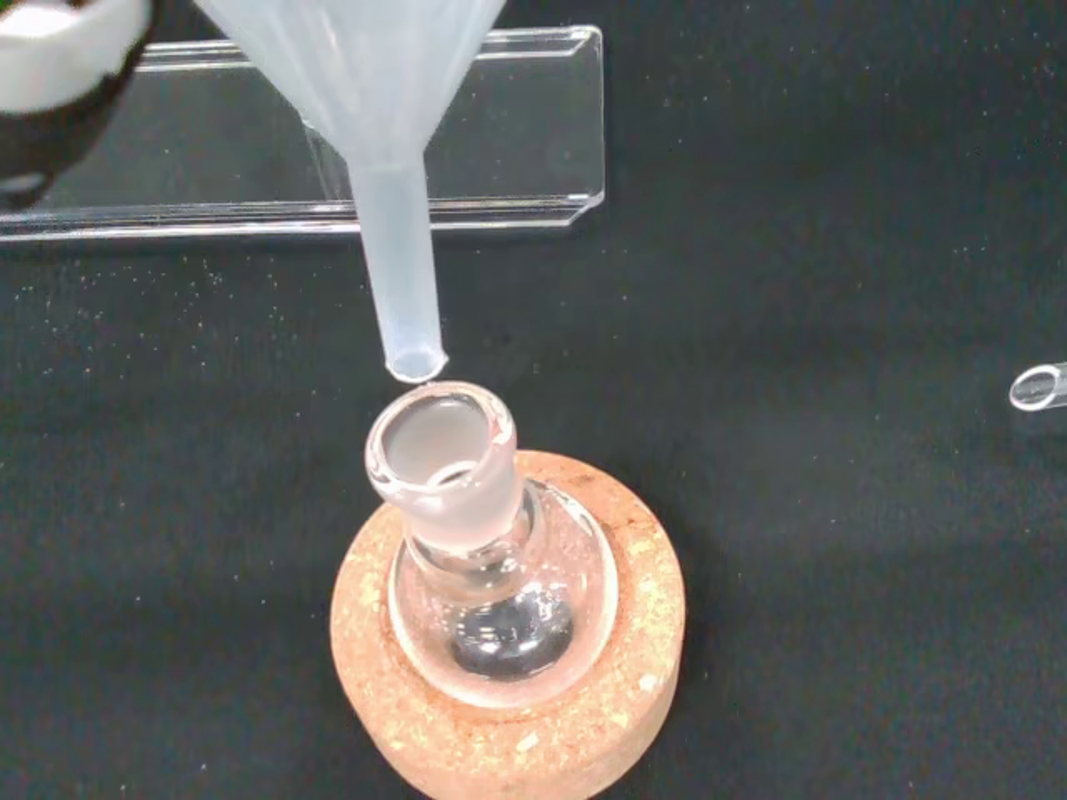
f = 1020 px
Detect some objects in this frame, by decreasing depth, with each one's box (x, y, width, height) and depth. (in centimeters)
1. clear plastic tray: [0, 27, 605, 215]; 36.7 cm
2. clear glass tube: [365, 382, 254, 326]; 20.0 cm

